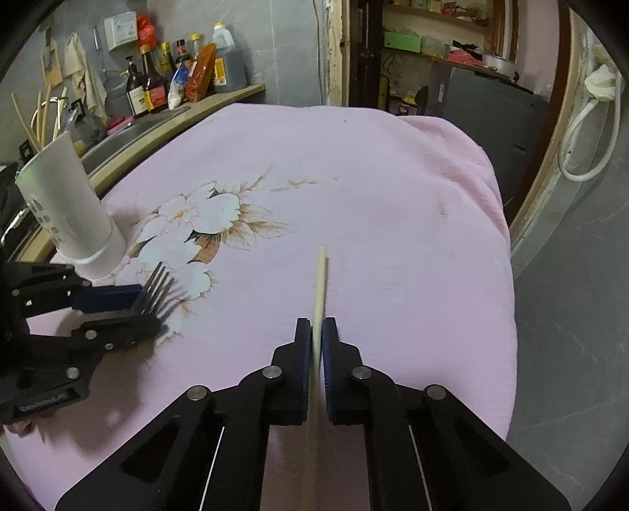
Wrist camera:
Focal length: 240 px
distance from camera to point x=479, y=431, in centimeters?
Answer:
4.4 centimeters or so.
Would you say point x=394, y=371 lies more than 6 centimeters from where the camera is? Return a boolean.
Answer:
true
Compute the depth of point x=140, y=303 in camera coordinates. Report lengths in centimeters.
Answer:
The camera is 13.7 centimeters from point x=140, y=303.
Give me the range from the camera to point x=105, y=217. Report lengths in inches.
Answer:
6.4 inches, roughly.
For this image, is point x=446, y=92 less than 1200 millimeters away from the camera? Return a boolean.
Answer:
true
